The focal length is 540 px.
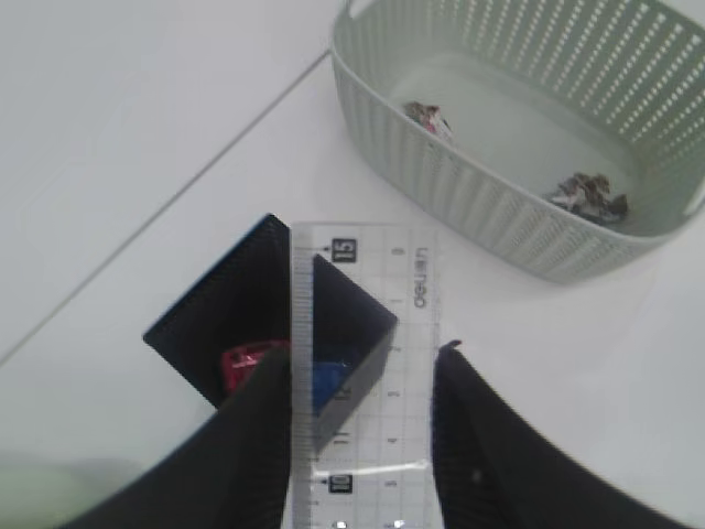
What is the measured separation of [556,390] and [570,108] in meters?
0.196

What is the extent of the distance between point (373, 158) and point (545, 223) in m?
0.121

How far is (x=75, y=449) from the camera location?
0.291 meters

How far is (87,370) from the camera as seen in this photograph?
1.012ft

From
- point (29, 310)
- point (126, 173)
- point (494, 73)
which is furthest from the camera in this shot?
point (494, 73)

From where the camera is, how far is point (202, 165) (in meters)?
0.368

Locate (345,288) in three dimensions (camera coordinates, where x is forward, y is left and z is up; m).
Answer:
(0.110, 0.002, -0.009)

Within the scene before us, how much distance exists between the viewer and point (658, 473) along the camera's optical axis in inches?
11.54

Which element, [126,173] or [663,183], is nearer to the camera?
[663,183]

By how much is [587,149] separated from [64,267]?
0.351 metres

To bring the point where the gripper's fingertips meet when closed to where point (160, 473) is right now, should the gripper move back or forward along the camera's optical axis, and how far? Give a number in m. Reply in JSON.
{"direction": "back", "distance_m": 0.047}

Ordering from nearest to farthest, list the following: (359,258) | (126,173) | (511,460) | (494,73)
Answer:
(511,460) → (359,258) → (126,173) → (494,73)

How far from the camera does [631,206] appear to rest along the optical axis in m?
0.353

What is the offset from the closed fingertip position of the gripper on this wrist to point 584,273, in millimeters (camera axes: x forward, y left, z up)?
(173, -122, 17)

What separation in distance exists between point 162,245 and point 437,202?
0.567ft

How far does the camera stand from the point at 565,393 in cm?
30.9

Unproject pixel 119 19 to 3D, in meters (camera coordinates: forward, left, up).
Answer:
(0.417, 0.179, 0.173)

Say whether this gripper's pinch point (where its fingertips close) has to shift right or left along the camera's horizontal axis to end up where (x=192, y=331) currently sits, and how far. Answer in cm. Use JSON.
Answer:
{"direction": "left", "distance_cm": 6.7}

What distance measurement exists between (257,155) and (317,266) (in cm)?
27.7

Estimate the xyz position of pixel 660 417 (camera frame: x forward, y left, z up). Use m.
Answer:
(0.306, -0.171, -0.095)

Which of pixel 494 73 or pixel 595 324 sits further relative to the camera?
pixel 494 73

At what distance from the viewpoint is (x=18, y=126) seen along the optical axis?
37.6cm

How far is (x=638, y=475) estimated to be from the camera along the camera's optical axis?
0.959ft

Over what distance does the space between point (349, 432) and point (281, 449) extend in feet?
0.061

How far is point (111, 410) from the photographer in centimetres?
30.0

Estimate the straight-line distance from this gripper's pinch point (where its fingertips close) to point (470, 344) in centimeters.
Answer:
21.2

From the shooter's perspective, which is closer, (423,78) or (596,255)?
(596,255)
